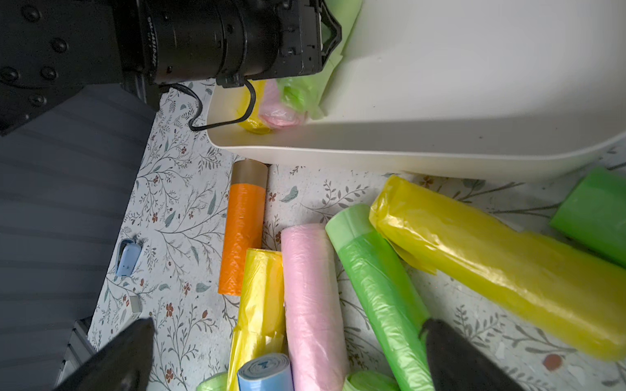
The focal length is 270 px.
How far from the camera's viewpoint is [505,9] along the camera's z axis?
0.248 metres

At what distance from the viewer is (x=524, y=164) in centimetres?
16.4

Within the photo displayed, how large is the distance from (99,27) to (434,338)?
18.1 centimetres

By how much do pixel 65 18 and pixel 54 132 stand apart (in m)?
0.554

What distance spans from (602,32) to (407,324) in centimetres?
24.2

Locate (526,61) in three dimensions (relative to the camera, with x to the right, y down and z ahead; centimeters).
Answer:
(17.2, -10.2, 23.2)

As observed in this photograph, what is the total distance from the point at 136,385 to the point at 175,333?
1.160 feet

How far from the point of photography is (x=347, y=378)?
220 mm

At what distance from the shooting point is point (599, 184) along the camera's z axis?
0.168 meters

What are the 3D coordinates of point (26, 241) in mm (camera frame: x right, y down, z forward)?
(-538, 82, 478)

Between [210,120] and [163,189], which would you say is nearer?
[210,120]

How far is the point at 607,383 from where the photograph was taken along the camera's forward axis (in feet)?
0.590

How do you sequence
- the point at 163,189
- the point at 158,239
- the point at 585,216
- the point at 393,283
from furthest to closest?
the point at 163,189, the point at 158,239, the point at 393,283, the point at 585,216

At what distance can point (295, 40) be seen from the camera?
0.690 ft

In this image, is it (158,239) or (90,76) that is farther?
(158,239)

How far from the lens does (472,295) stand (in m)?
0.221

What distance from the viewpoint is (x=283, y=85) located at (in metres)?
0.292

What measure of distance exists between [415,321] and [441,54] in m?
0.225

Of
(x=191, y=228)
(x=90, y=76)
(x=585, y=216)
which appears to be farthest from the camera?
(x=191, y=228)

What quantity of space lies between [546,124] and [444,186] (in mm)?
79

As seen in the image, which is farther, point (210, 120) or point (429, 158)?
point (210, 120)

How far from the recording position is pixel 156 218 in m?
0.481

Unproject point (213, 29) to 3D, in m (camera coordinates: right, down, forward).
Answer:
(-0.062, -0.096, 0.161)
